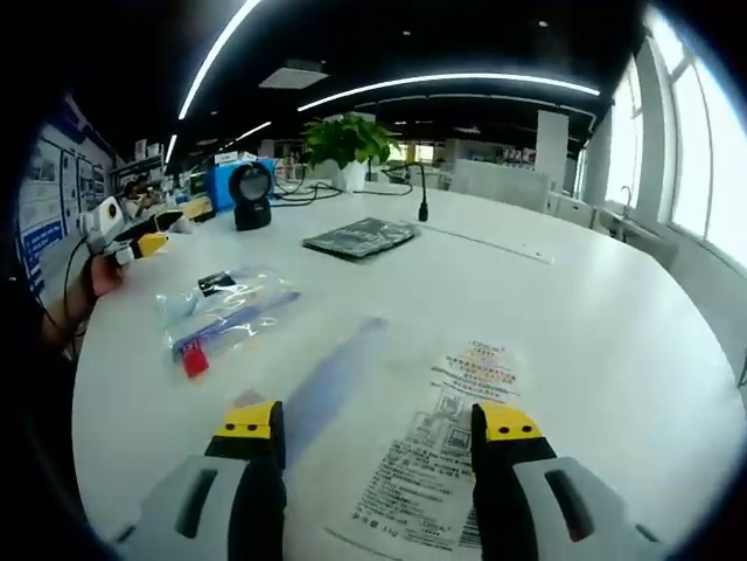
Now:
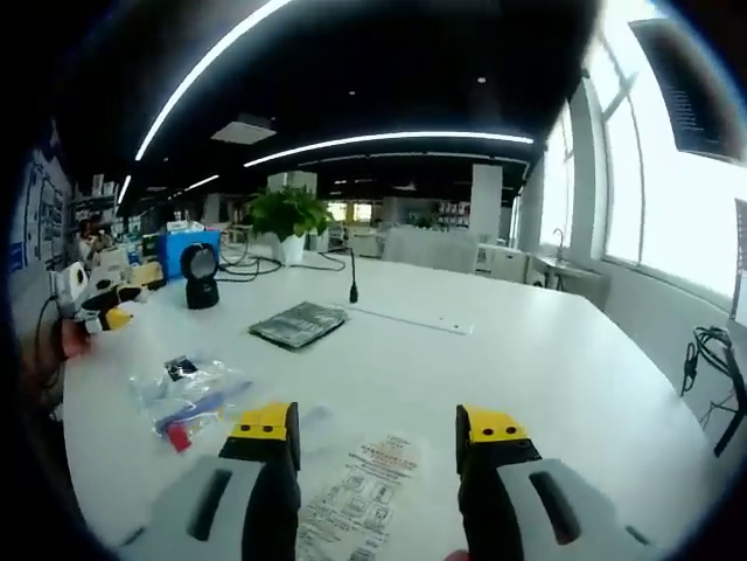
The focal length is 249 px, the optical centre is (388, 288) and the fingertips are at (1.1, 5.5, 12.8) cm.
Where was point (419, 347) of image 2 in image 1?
[499, 267]
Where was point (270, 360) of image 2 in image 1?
[326, 271]
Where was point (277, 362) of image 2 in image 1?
[334, 273]
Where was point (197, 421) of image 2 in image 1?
[228, 336]
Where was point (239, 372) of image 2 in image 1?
[288, 283]
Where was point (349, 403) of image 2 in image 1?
[425, 314]
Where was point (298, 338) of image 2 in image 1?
[361, 248]
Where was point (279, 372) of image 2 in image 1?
[337, 282]
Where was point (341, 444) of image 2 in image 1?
[418, 355]
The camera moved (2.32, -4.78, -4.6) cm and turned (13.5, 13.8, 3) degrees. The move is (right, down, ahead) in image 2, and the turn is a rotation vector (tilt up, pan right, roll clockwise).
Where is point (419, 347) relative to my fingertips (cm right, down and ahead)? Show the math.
Same point in image 1: (499, 267)
Lens distortion: too large to triangulate
Depth by eye ≈ 36.4 cm
Right of the camera ≈ 4.7 cm
Down from the camera ≈ 8.9 cm
From the fingertips = (right, down, depth) - fingertips = (4.7, 8.9, 36.4) - (1.1, 5.5, 12.8) = (3.6, 3.4, 23.6) cm
Is that point where the fingertips would close? no
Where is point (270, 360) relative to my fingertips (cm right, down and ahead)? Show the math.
Same point in image 1: (326, 271)
Lens distortion: too large to triangulate
Depth by eye ≈ 29.0 cm
Right of the camera ≈ -15.6 cm
Down from the camera ≈ 9.5 cm
From the fingertips = (right, down, depth) - fingertips = (-15.6, 9.5, 29.0) - (1.1, 5.5, 12.8) = (-16.7, 4.0, 16.2) cm
Is that point where the fingertips would close? no
